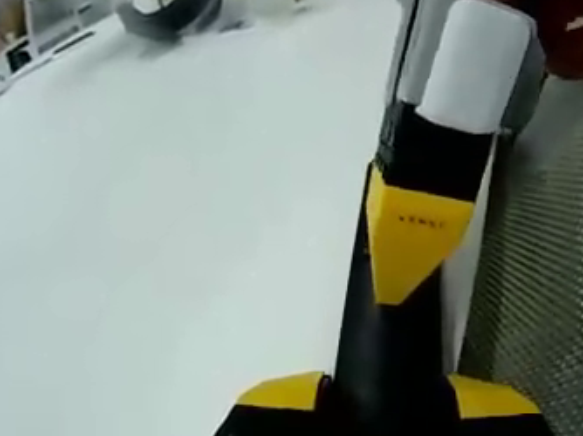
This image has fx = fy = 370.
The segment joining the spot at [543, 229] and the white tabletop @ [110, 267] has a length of 231 millimeters.
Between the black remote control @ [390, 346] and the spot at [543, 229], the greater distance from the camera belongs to the spot at [543, 229].
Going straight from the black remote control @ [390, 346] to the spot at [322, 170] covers 136 millimeters.
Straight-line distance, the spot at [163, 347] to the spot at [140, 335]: 16 millimeters.
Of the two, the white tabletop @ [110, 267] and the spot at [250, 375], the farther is the white tabletop @ [110, 267].
